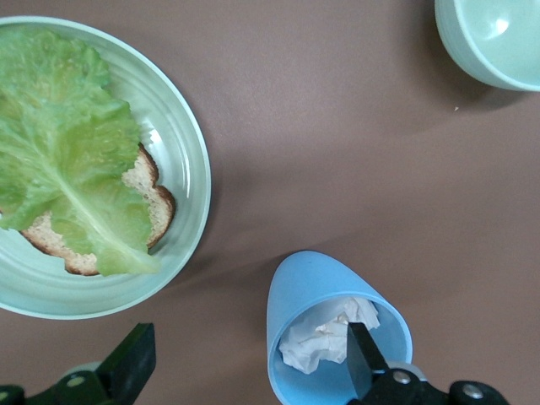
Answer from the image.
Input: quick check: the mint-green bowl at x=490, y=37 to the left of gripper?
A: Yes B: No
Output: B
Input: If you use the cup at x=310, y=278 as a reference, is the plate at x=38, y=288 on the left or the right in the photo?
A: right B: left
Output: B
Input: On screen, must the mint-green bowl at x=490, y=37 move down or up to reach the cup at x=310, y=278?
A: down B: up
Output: A
